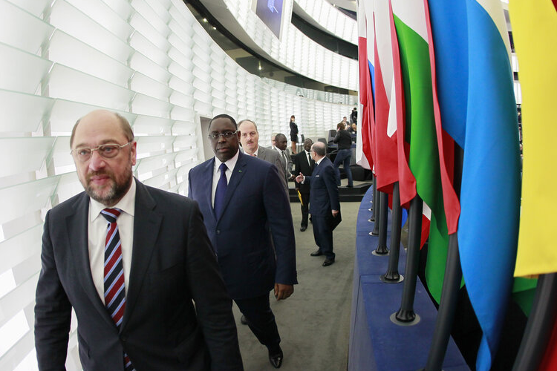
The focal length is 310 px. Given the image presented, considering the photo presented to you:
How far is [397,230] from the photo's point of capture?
1879mm

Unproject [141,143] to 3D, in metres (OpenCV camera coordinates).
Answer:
(-1.22, -0.37, 2.76)

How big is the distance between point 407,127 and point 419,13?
1.54ft

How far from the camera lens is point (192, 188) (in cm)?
270

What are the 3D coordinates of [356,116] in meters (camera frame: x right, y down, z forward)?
(4.15, -3.72, 16.56)

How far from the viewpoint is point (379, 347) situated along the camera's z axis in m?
1.41

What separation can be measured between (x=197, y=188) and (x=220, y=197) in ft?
0.88

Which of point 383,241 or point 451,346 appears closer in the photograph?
point 451,346

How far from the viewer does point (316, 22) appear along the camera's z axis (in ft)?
70.9

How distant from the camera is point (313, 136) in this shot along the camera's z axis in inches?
763

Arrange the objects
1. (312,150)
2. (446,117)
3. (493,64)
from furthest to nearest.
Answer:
1. (312,150)
2. (446,117)
3. (493,64)

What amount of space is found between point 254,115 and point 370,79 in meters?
6.46

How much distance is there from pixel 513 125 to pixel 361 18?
2.67m

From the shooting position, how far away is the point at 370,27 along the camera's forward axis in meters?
2.27

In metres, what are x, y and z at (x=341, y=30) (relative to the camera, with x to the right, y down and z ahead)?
(4.91, -12.21, 24.26)

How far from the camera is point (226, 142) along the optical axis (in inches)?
98.7

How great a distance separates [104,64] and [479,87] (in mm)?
2332

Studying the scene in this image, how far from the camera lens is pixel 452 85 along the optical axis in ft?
3.63

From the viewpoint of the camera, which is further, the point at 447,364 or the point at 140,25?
the point at 140,25

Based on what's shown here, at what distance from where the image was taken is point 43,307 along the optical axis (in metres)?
1.38

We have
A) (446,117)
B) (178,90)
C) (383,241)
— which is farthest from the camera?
(178,90)

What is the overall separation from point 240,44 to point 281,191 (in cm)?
943
